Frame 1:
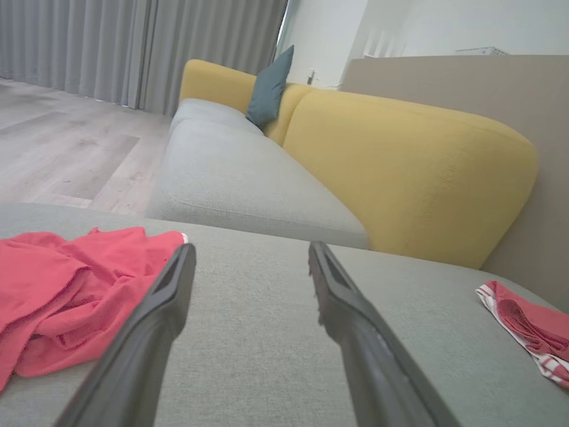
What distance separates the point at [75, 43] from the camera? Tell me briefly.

About 2.84m from the camera.

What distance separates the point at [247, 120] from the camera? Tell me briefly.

The point at [247, 120] sits about 2.07m away.

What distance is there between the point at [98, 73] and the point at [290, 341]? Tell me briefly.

I get 3.80m.

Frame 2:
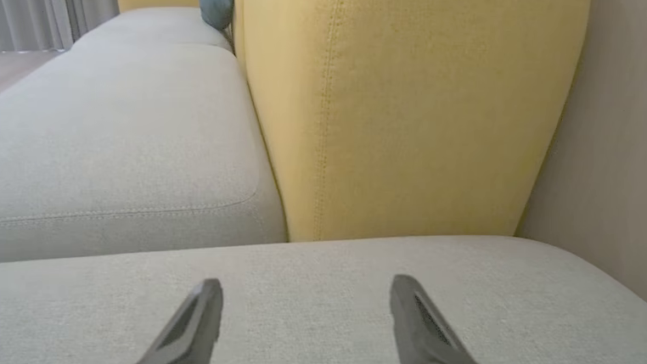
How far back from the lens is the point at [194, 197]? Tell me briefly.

Maybe 0.53m.

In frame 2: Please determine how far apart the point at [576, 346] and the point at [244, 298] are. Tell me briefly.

Roughly 0.24m in a straight line.

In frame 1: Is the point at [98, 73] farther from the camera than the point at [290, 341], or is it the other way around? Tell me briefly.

The point at [98, 73] lies farther out.

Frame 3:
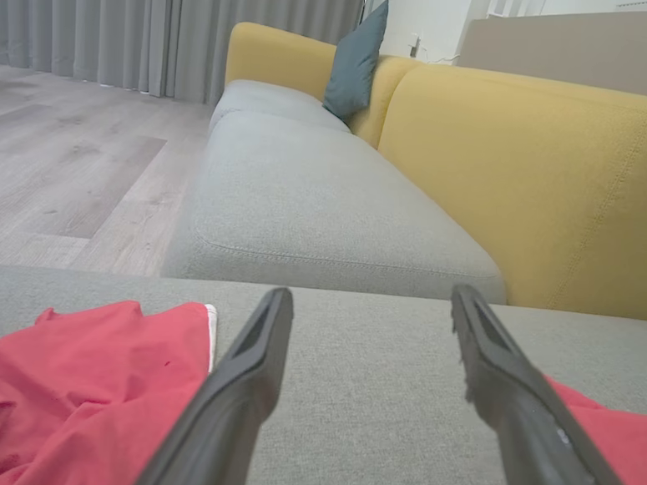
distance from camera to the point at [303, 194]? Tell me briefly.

I'd estimate 0.74m.

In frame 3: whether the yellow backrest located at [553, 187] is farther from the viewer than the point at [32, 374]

yep

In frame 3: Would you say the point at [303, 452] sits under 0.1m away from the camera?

nope

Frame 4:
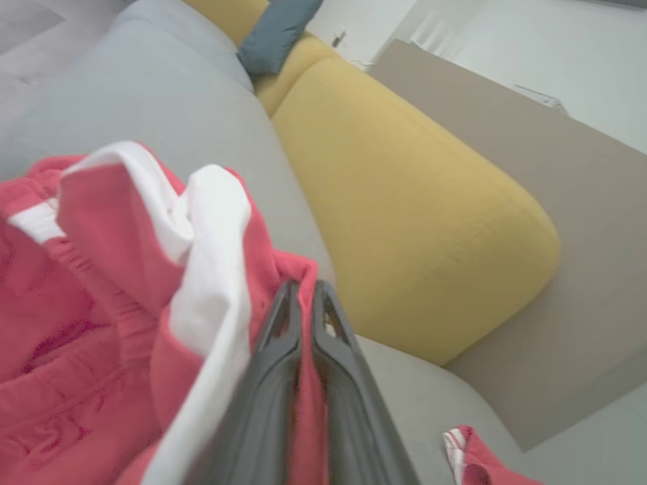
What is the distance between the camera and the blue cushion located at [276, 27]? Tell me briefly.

Somewhere near 1.61m.

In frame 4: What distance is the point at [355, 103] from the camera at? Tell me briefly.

1.03m from the camera.

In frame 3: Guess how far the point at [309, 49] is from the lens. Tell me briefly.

It's roughly 2.60m from the lens.

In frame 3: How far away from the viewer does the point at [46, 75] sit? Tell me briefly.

Somewhere near 3.19m.

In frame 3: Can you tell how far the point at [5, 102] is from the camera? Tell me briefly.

It's roughly 2.27m from the lens.

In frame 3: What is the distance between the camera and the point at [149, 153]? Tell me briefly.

It's 1.99m away.

